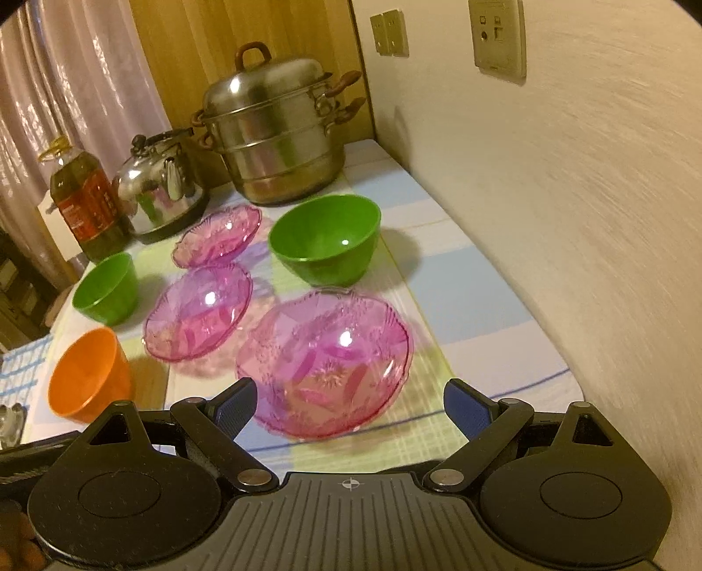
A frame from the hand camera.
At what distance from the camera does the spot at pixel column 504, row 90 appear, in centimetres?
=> Approximately 25.5 centimetres.
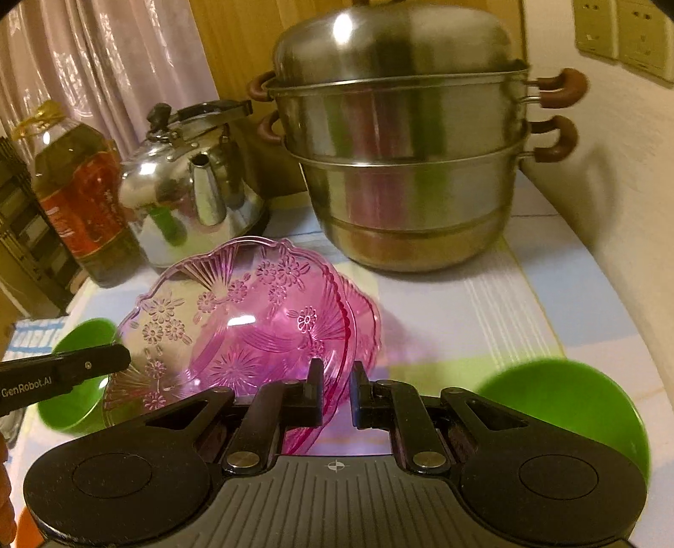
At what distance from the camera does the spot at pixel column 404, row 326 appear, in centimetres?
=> Approximately 31.4 centimetres.
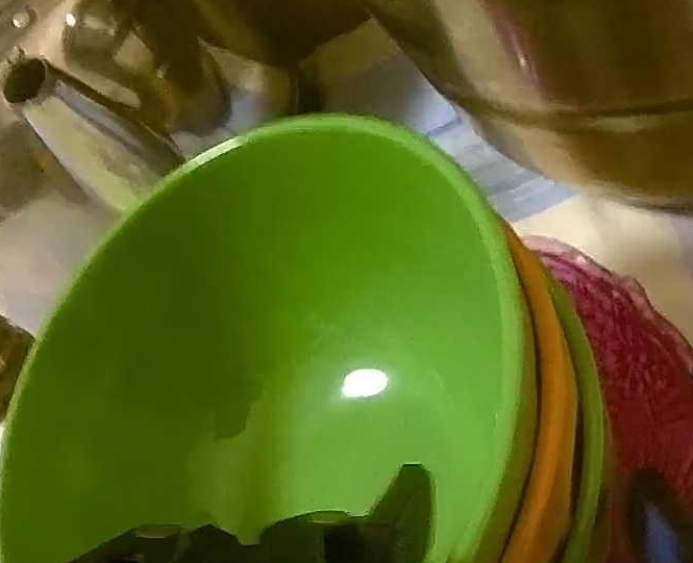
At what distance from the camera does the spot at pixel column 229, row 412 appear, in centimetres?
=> Approximately 22.1 centimetres.
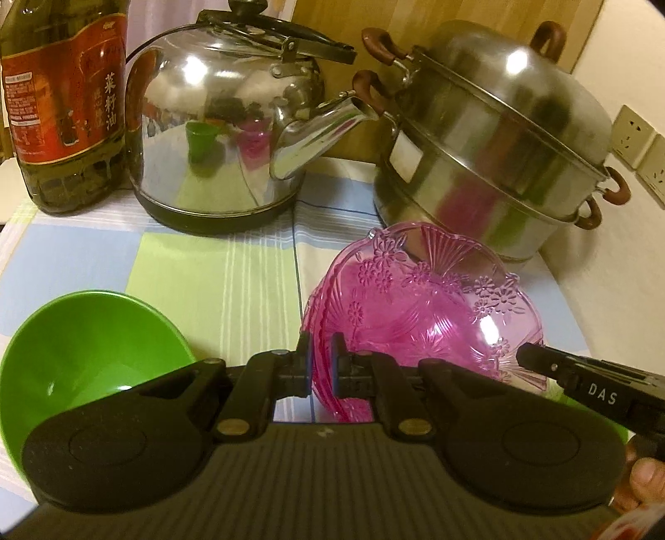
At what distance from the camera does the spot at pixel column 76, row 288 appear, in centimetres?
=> Approximately 23.5 centimetres.
